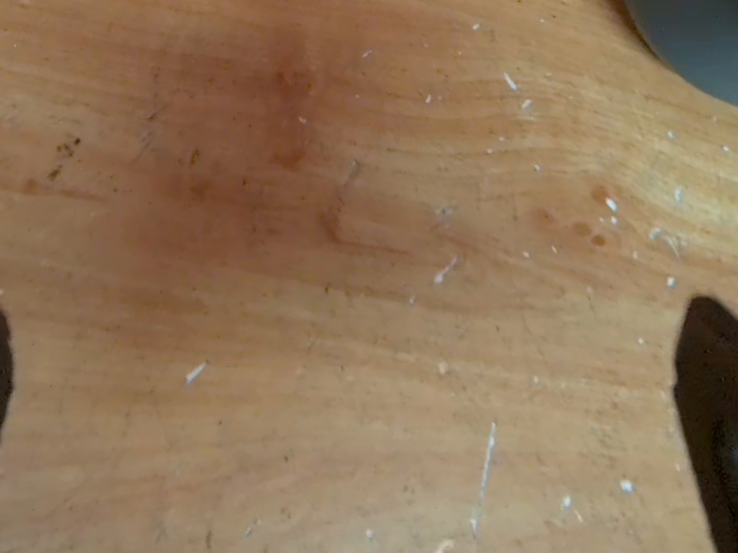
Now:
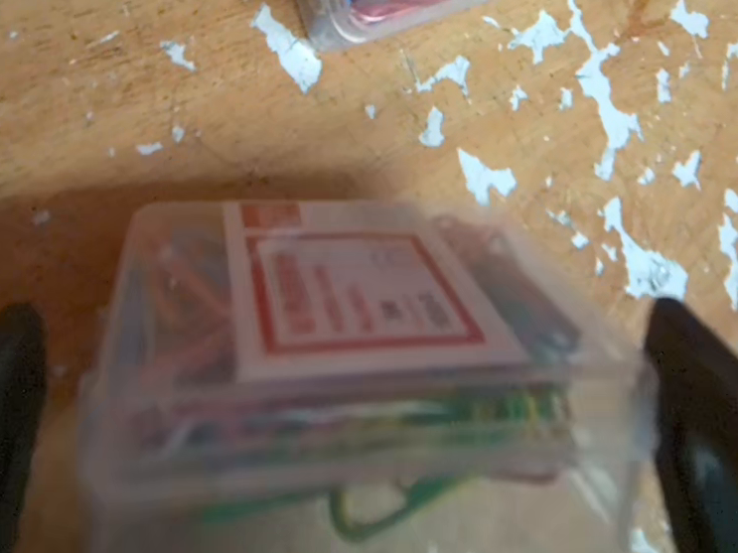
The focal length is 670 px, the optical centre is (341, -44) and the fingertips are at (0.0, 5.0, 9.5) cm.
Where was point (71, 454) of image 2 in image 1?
out of view
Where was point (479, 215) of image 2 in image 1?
out of view
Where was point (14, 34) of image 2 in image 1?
[641, 341]
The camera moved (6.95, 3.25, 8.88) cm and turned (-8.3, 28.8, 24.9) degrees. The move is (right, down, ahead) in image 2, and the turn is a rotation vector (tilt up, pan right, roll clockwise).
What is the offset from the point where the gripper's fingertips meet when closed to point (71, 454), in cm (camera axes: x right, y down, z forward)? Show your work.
In image 1: out of view, so can't triangulate
Estimated depth ≈ 10.4 cm
Right of the camera ≈ -4.2 cm
Down from the camera ≈ 7.3 cm
Offset = (right, down, depth) - fingertips = (-4.2, 7.3, 10.4) - (0.0, 5.0, 9.5) = (-4.2, 2.3, 0.9) cm
If I closed now, would that point be between the fingertips? no
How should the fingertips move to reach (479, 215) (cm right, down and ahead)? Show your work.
In image 1: out of view, so can't triangulate
Estimated depth ≈ 13.8 cm
Right of the camera ≈ 2.8 cm
Down from the camera ≈ 5.0 cm
Offset = (right, down, depth) - fingertips = (2.8, 5.0, 13.8) - (0.0, 5.0, 9.5) = (2.8, 0.0, 4.3) cm
If I closed now, would that point be between the fingertips? no
